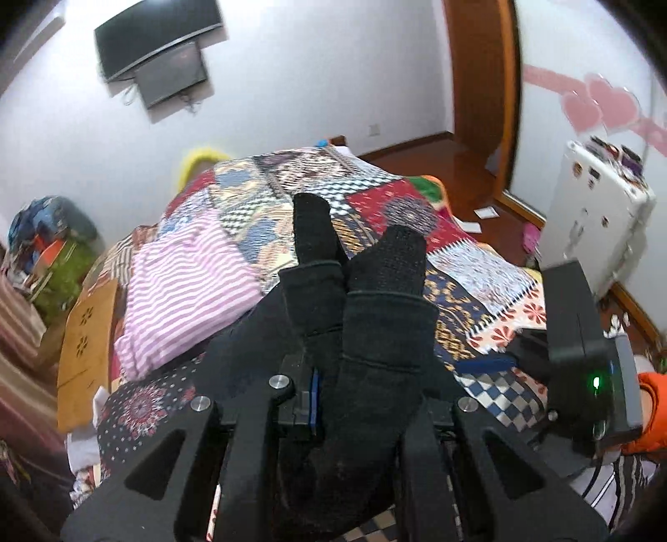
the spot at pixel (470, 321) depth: 0.286 m
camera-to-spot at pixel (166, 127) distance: 1.091 m
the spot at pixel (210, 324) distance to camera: 0.344 m
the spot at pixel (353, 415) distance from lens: 0.067 m
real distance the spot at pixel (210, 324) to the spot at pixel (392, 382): 0.346 m
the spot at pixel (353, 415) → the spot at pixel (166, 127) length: 1.671 m
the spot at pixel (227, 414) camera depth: 0.068 m
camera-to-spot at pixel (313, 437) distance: 0.070 m
